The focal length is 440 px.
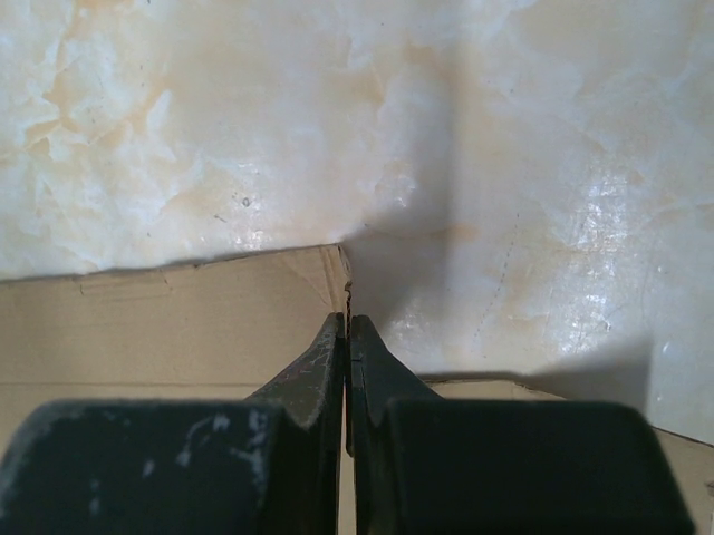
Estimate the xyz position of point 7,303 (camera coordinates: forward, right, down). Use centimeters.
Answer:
(22.8, -18.4, 1.7)

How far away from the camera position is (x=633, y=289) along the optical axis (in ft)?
0.476

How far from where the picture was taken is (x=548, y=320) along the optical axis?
0.156 m

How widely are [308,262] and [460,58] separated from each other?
0.090 m

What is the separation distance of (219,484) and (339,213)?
139 mm

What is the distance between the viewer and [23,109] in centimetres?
18.5

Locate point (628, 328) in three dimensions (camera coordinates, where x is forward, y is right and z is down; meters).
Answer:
(0.150, 0.094, 0.020)

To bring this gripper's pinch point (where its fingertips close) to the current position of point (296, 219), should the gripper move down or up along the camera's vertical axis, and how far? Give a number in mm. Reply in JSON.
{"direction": "up", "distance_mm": 40}

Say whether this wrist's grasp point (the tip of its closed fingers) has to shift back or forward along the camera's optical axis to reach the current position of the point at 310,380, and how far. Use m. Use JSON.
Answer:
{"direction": "back", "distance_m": 0.060}

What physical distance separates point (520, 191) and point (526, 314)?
0.148ft

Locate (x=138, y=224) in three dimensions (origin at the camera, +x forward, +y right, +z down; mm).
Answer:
(190, -95, -20)

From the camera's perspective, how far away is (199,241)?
0.184 metres

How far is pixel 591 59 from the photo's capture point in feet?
0.416

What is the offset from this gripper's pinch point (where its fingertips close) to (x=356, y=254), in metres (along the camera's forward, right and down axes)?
(0.018, 0.004, -0.026)

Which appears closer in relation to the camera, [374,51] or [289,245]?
[374,51]

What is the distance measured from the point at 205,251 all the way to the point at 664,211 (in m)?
0.168

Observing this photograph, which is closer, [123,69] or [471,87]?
[471,87]

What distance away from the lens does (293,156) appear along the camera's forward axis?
16.1 cm

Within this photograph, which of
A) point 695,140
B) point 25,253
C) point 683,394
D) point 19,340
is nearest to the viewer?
point 695,140

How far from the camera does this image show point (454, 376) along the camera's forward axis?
0.174 metres

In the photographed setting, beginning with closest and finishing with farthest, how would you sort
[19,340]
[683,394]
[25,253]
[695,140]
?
[695,140], [683,394], [25,253], [19,340]

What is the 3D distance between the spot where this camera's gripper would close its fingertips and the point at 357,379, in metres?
0.057

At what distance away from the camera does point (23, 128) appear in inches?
7.44

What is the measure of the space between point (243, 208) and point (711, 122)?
15.6 cm

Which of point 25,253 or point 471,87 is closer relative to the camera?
point 471,87

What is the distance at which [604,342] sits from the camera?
154 millimetres

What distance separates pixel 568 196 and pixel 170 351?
18.4 cm
